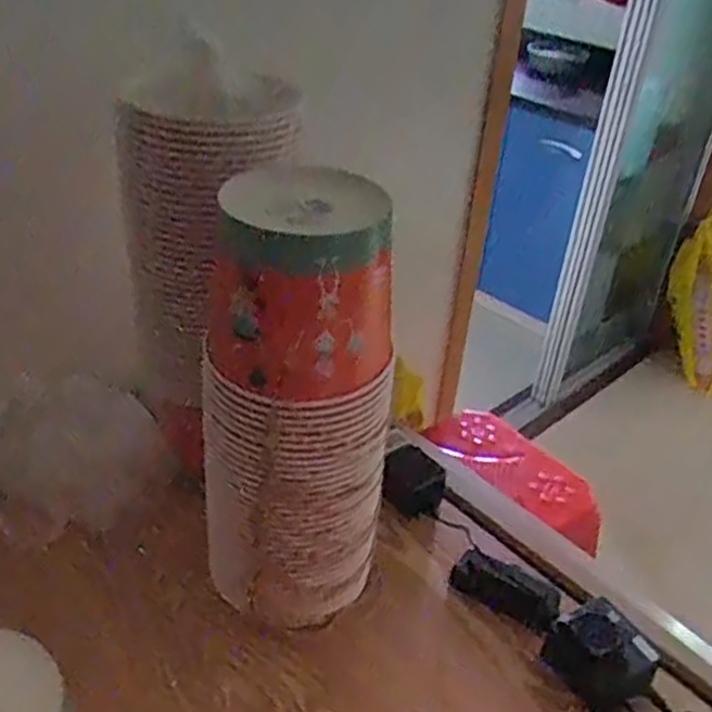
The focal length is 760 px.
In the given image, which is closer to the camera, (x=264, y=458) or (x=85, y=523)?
(x=264, y=458)

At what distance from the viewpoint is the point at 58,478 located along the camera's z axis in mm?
800

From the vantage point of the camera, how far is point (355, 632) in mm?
722

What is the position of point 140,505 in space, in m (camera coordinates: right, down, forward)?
(-0.226, 0.157, 0.800)

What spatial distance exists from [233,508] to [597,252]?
5.928 feet

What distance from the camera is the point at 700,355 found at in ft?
7.47

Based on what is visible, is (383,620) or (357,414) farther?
(383,620)

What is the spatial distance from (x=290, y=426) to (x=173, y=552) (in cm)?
27.4

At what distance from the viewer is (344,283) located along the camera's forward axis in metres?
0.55

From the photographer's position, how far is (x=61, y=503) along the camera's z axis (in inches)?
31.14

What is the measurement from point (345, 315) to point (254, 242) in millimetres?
87

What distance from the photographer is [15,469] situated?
2.614 ft

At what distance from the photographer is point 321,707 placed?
658mm

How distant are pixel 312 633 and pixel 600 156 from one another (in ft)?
6.56

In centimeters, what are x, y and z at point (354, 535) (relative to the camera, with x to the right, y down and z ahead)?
(-0.1, 16.1, 68.4)

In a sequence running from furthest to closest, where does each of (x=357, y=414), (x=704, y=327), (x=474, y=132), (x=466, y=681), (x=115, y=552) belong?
(x=704, y=327), (x=474, y=132), (x=115, y=552), (x=466, y=681), (x=357, y=414)

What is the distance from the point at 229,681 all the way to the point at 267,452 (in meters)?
0.22

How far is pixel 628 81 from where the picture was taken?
190.4 centimetres

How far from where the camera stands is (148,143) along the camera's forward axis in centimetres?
67.3

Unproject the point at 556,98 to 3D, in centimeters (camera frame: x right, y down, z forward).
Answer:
(54.1, -69.7, 206.1)

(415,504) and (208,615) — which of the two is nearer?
(208,615)

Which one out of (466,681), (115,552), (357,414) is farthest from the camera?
(115,552)

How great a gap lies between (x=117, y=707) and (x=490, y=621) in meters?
0.35
